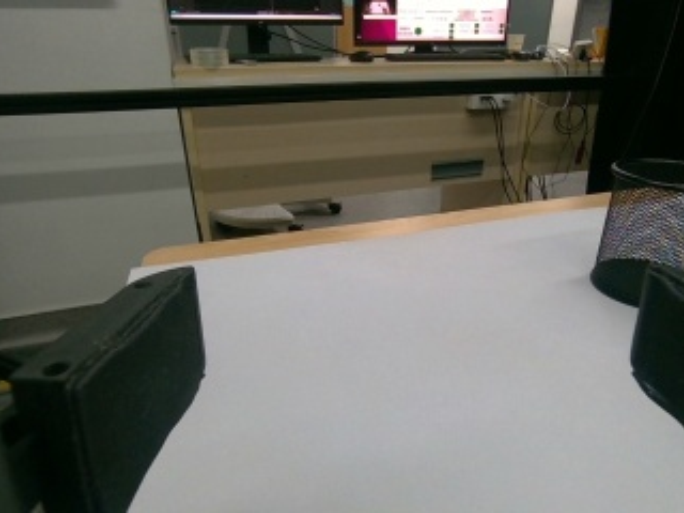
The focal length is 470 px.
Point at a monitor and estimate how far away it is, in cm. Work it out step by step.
Location: (420, 24)
Endpoints: (355, 25), (505, 25)
Size in the image = 505 - 355 = 150 px
True size ≈ 59.1 cm
Distance = focal length · true size / size in the image = 470 · 59.1 / 150 = 185.2 cm
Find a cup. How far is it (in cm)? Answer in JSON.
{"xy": [672, 206], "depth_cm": 31.9}
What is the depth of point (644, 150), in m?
1.448
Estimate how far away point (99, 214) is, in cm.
131.4
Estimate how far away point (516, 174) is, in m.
1.754
